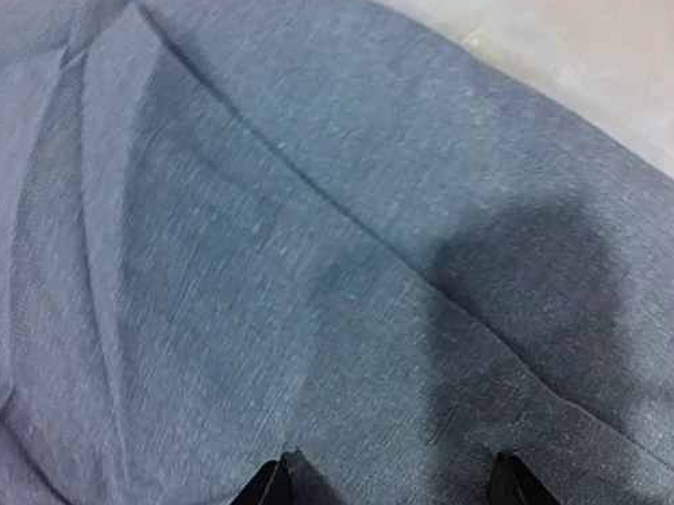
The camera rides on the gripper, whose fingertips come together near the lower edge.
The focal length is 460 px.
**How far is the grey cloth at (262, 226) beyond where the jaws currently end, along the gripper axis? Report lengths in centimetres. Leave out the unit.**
3.0

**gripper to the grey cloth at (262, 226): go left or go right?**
left

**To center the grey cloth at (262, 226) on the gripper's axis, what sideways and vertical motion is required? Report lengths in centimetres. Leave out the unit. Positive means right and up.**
(-2.8, 4.9)

